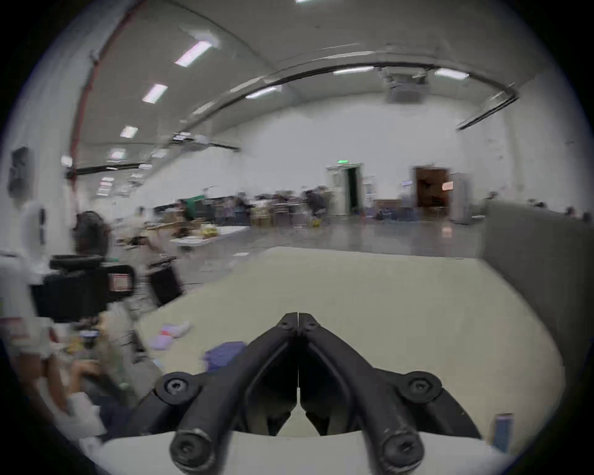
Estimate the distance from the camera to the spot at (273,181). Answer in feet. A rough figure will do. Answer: 24ft.
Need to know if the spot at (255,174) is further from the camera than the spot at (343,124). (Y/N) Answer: Y.
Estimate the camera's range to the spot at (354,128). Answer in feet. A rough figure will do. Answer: 19ft.
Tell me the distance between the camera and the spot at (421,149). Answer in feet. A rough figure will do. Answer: 17ft.
